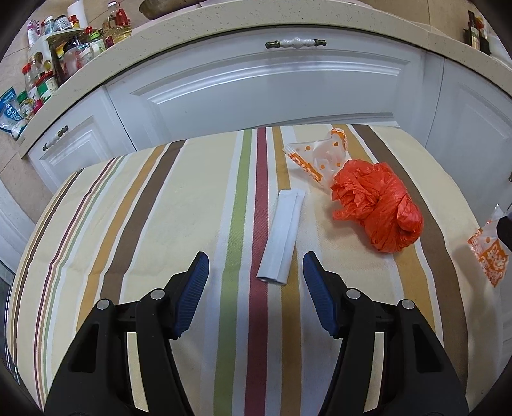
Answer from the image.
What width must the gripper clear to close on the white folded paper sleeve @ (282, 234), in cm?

2.0 cm

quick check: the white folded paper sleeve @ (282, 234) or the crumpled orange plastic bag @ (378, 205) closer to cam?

The crumpled orange plastic bag

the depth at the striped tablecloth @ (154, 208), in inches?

7.8 in

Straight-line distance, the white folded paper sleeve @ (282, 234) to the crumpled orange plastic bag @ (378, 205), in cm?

7.3 cm

